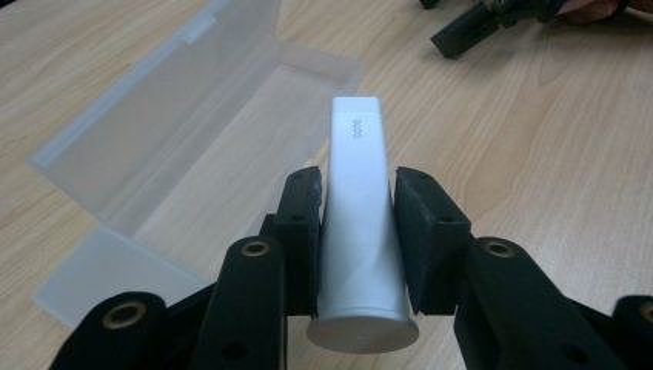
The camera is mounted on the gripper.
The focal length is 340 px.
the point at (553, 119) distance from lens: 215 millimeters.
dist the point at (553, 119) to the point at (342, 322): 211 millimeters.
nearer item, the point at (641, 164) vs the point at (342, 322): The point at (342, 322).
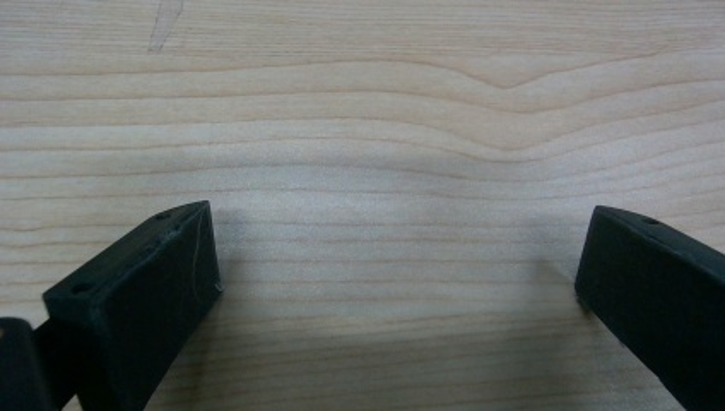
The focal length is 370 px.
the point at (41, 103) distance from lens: 119 millimeters.
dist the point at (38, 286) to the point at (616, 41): 198 millimeters.
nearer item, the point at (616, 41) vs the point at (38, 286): The point at (38, 286).
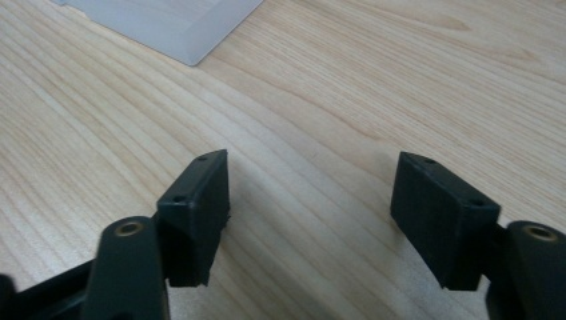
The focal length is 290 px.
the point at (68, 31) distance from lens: 151 millimeters.
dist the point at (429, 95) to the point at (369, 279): 89 millimeters.
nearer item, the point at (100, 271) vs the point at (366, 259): The point at (100, 271).
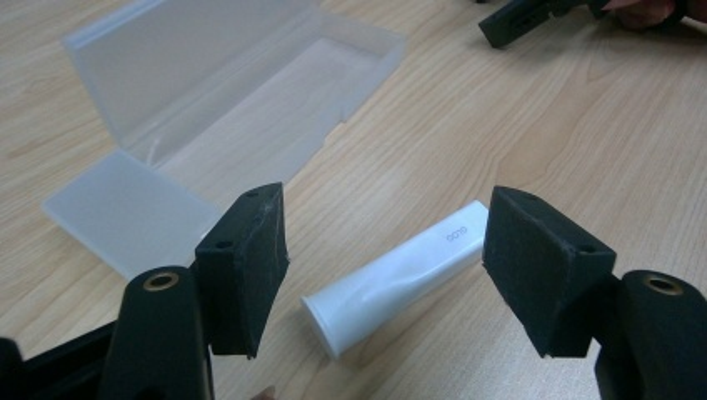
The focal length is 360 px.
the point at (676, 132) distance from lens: 212 millimeters.
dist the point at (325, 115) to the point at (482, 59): 130 millimeters.
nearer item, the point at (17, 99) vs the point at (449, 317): The point at (449, 317).
